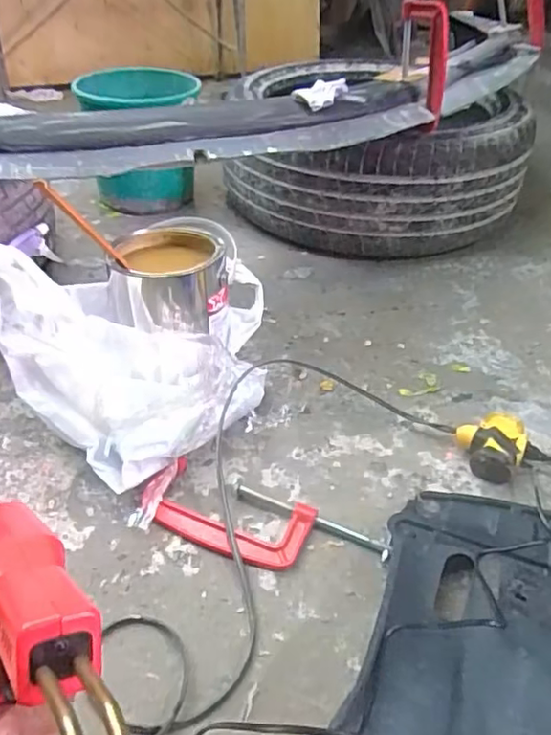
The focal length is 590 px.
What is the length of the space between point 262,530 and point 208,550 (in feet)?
0.227

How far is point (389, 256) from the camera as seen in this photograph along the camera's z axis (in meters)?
1.213

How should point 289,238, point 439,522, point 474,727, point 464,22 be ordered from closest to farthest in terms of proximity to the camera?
point 474,727 < point 439,522 < point 289,238 < point 464,22

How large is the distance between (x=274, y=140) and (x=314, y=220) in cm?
29.2

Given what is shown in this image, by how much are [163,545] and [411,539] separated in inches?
11.15

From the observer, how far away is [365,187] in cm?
109.6

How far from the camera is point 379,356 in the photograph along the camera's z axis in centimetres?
96.9

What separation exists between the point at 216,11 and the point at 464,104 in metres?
1.445

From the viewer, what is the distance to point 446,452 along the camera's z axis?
0.799 m

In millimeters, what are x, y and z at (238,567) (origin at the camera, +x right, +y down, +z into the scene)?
(-42, 222, 663)

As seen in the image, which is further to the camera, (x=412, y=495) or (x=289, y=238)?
(x=289, y=238)

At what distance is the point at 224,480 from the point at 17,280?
1.165 feet

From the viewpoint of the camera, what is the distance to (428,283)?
115.9 cm

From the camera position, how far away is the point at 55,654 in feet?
0.680

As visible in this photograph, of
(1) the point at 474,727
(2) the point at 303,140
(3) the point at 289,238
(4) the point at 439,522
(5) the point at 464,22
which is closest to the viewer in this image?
(1) the point at 474,727

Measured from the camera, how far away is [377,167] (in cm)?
107.2

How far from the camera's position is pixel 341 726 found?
0.432 m

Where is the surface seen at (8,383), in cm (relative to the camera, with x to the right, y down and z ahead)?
(-40.7, 2.4, 88.3)

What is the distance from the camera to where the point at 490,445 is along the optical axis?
0.762 metres

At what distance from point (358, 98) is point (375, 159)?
0.135 metres

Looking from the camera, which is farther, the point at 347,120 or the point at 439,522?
the point at 347,120

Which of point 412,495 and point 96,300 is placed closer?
point 412,495

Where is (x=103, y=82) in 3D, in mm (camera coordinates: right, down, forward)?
(-379, -628, 1266)
